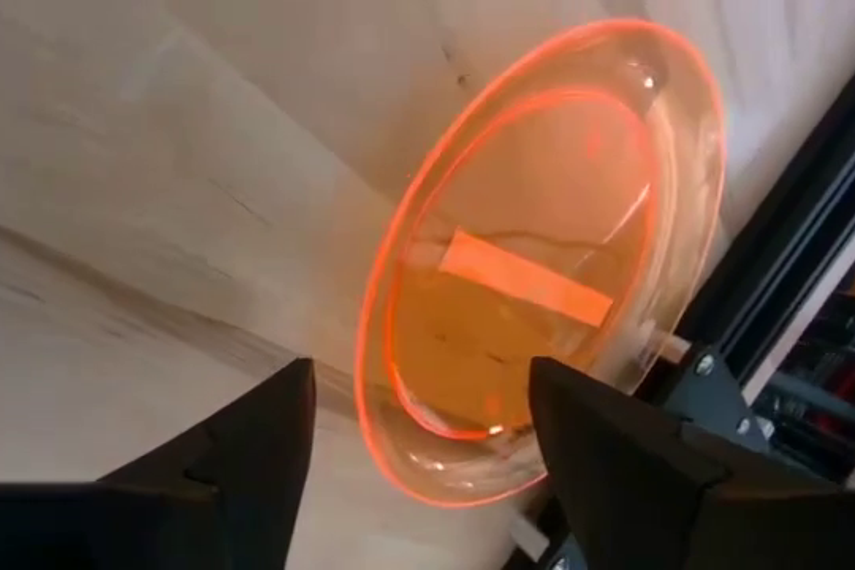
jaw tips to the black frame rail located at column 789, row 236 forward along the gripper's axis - 149 mm.
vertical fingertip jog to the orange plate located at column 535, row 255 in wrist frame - Up: 5 mm.
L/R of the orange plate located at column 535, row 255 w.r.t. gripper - Right.
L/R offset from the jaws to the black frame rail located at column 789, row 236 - Right: 190 mm.
